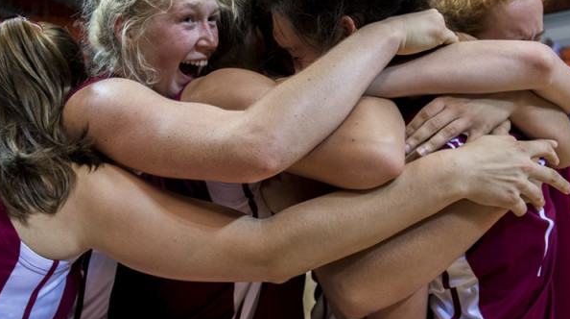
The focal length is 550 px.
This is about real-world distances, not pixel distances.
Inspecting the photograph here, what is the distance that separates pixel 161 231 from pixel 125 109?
257 mm

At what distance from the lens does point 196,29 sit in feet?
4.62

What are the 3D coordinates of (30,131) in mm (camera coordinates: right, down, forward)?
(-551, -61, 1168)

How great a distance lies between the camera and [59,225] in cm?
112

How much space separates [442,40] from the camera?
118 centimetres

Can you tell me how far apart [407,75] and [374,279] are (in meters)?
0.43

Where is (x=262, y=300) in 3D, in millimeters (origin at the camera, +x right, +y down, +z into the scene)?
(-61, 377, 1477)

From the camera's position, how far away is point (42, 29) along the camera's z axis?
4.31ft

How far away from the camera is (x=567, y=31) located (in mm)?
12917

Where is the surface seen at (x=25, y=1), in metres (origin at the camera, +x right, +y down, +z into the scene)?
(-7.16, -4.36, 14.94)

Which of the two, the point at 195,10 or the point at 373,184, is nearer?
the point at 373,184

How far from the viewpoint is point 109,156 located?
1.16 metres

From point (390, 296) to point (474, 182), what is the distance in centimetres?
28

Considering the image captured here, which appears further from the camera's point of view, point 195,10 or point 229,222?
point 195,10

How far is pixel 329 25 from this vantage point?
1.23 m

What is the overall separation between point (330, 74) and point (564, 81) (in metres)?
0.52

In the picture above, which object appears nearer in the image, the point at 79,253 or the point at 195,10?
the point at 79,253

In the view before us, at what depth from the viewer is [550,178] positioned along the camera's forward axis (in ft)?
3.81

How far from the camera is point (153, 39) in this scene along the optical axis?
139 centimetres

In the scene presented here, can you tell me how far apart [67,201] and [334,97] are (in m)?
0.58

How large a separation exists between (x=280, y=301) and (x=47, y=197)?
2.28 feet
